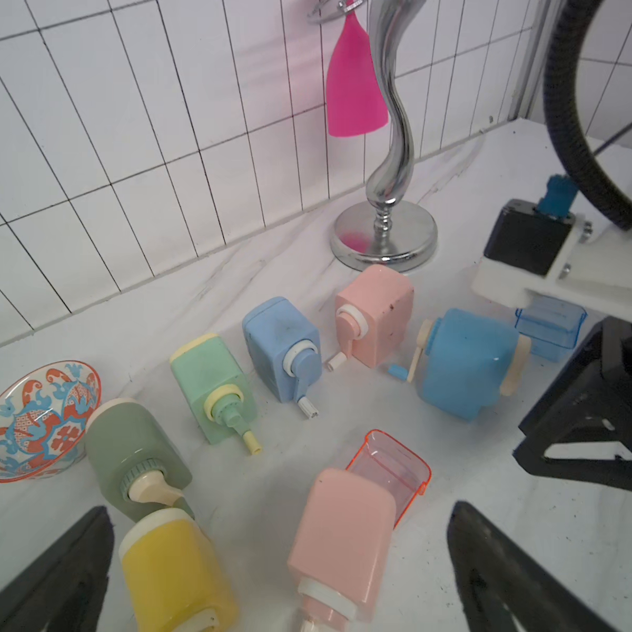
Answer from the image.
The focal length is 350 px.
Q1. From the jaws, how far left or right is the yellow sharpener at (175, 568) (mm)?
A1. 54 mm left

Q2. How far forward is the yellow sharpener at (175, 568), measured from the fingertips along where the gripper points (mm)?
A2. 61 mm

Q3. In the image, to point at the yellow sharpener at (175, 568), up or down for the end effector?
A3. Down

